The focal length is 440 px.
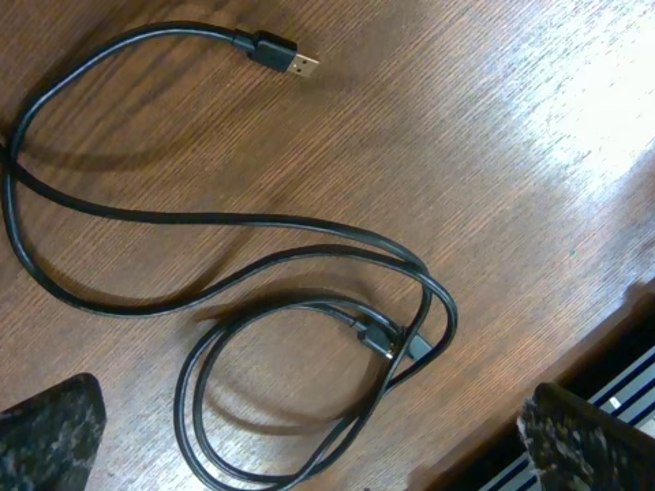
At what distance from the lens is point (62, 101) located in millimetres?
209

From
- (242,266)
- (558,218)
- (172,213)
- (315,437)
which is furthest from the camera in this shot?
(315,437)

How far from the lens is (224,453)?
294 millimetres

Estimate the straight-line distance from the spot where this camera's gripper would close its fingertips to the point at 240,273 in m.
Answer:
0.16

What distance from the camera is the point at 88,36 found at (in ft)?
0.66

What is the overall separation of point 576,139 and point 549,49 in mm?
56

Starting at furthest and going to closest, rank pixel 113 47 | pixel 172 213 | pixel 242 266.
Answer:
pixel 242 266, pixel 172 213, pixel 113 47

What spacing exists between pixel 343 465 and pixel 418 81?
26.1 cm

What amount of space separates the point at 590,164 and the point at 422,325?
14.3 cm

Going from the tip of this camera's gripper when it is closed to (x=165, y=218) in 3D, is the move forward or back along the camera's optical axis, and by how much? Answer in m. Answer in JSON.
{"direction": "forward", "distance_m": 0.134}

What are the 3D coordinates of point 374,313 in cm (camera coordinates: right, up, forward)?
(2.8, -4.1, 26.9)

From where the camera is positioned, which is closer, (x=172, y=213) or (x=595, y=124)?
(x=172, y=213)

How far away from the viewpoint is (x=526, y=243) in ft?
0.92

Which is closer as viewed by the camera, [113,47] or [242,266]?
[113,47]

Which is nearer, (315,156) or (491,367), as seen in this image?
(315,156)

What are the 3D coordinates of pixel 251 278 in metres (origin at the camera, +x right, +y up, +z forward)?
(-0.044, -0.019, 0.256)

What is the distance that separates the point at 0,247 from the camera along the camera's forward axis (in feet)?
0.74

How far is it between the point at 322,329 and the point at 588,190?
0.19m

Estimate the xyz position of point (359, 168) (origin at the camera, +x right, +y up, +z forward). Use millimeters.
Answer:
(18, 43, 245)

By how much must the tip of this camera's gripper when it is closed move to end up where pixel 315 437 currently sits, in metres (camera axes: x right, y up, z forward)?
(-0.006, -0.098, 0.208)

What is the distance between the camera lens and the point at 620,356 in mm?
318

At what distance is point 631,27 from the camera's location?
0.25 metres

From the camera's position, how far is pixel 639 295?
313mm

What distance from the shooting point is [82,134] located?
0.21m

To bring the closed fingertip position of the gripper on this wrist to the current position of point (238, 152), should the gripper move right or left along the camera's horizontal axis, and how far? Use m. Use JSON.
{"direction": "left", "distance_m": 0.045}

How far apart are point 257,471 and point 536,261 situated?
23.5 centimetres

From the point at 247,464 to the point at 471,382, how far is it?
0.541ft
